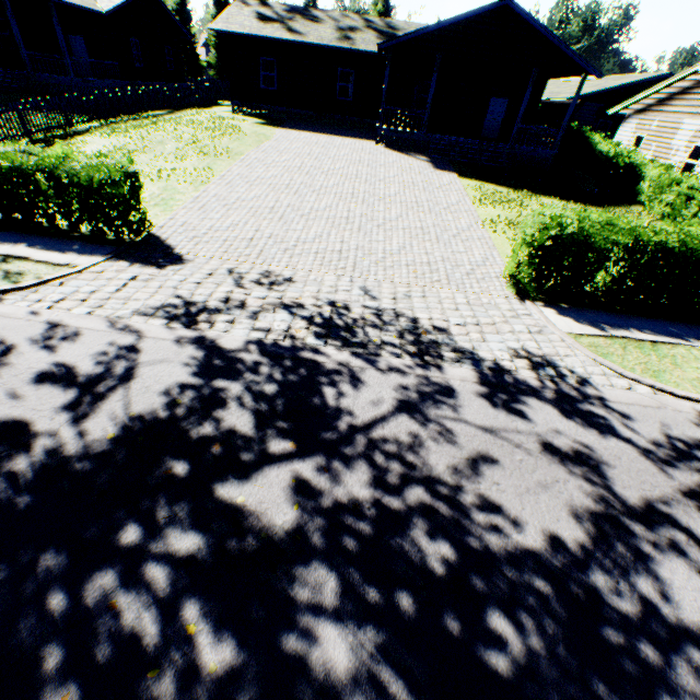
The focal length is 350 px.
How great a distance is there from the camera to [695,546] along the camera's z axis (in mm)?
4051

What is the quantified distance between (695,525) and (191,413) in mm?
6496

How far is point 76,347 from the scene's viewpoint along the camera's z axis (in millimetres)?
5559

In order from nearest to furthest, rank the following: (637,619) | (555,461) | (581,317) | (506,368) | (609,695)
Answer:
(609,695), (637,619), (555,461), (506,368), (581,317)

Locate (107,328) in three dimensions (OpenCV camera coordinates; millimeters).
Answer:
(-4167, -367, 6020)

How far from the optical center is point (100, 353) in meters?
5.50

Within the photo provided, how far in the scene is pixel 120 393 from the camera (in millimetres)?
4906

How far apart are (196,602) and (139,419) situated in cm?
243

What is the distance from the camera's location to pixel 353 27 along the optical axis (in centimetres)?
2270

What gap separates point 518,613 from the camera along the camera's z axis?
130 inches

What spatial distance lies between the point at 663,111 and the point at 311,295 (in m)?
25.7

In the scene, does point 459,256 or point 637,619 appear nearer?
point 637,619

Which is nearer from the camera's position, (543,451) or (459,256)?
(543,451)

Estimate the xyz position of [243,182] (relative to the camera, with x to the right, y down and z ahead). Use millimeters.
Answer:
(-4020, -6330, 13195)

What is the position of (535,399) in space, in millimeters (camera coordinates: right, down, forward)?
(3060, 821, 5777)

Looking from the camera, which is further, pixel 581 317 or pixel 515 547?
pixel 581 317

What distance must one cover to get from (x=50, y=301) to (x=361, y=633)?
24.3 feet

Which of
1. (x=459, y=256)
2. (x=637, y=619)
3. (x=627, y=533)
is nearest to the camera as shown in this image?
(x=637, y=619)

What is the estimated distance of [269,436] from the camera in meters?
4.61

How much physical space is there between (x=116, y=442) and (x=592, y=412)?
22.8ft

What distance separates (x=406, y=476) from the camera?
436cm

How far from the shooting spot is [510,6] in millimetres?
16125

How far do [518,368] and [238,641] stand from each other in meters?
5.74
